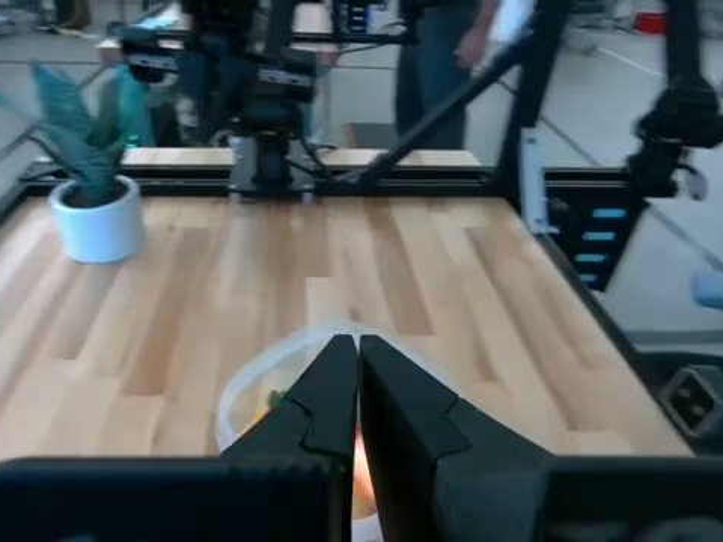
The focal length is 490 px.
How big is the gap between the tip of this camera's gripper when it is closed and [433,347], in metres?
0.400

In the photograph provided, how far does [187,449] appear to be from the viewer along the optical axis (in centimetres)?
38.0

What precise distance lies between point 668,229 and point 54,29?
4.916m

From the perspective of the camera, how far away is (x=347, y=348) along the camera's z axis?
96 millimetres

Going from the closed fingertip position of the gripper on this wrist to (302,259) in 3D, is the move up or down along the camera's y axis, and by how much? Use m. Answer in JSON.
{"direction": "up", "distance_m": 0.034}

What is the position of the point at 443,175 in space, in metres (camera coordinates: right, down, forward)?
(0.128, -0.151, 0.789)

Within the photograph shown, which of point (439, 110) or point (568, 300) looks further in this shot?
point (439, 110)

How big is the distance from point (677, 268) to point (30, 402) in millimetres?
2434

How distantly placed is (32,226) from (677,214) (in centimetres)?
285.9

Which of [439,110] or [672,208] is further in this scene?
[672,208]

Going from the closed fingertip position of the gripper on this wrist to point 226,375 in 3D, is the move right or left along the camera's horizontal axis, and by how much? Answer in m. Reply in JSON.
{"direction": "left", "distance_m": 0.126}

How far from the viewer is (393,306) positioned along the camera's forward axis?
54.6 centimetres

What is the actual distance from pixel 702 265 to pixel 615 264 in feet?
5.598

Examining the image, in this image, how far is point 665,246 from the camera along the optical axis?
2353 mm

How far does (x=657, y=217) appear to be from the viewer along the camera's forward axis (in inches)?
100.86

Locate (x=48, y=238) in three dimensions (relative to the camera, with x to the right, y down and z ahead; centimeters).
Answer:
(-40.2, -4.2, 59.3)

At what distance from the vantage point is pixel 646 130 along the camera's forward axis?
0.773 metres

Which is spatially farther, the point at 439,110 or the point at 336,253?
the point at 439,110

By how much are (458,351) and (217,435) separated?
24.6cm

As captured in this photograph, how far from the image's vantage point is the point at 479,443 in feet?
0.201

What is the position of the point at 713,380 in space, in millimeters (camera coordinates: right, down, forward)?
(286, 90, 420)

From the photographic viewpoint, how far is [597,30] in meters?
4.996

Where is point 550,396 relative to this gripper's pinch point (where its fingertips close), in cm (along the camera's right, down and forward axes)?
(17.2, 9.6, 35.1)

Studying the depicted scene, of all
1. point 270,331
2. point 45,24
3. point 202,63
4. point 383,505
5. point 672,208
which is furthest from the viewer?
point 45,24

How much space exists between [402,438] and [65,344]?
48.7 cm

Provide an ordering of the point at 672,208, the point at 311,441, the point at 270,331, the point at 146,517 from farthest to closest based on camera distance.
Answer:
the point at 672,208 → the point at 270,331 → the point at 311,441 → the point at 146,517

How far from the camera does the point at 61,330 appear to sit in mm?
468
